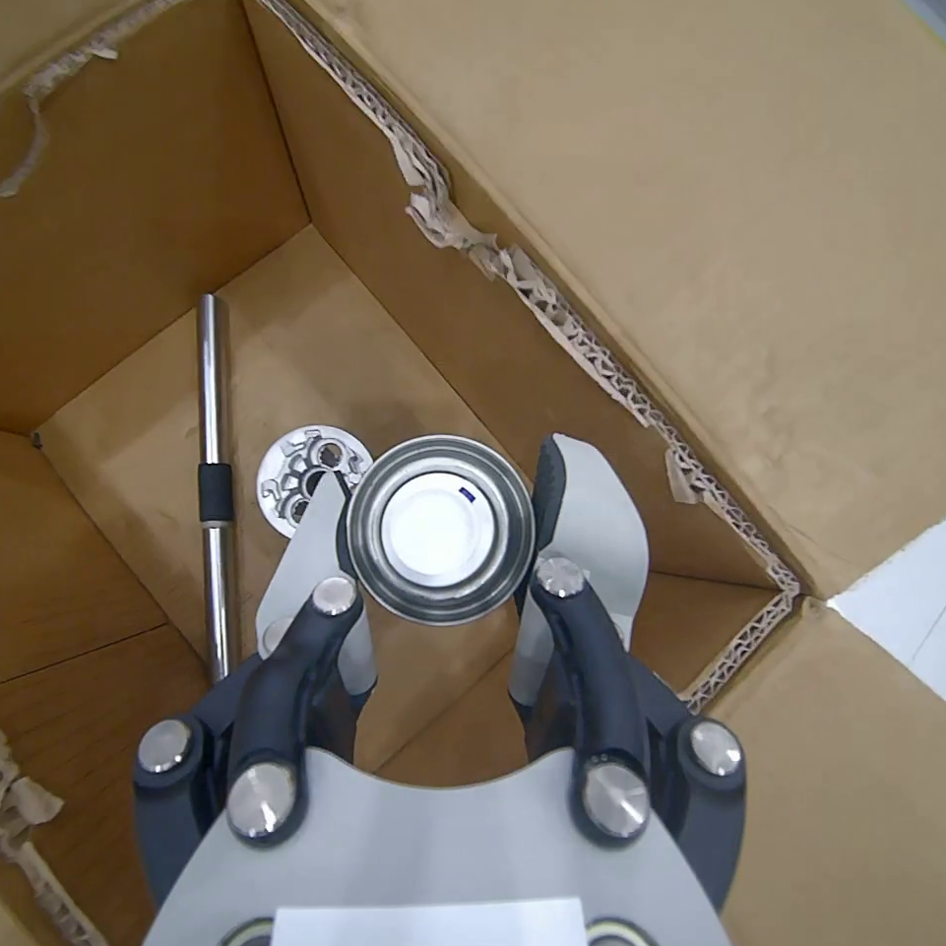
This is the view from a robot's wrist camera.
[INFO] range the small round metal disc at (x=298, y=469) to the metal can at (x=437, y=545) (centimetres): 15
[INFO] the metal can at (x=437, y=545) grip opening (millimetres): 42
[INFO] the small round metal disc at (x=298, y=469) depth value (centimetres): 23
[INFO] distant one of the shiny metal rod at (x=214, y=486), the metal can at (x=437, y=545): shiny metal rod
